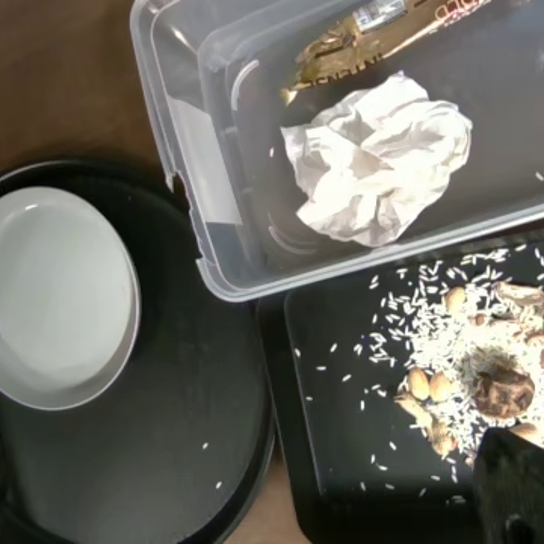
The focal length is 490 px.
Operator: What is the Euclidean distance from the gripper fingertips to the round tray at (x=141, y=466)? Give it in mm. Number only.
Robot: 350
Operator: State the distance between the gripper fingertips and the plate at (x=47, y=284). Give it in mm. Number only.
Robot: 374
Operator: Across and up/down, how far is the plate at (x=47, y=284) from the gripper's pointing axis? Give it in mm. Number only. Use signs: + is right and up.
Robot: [-170, -118]
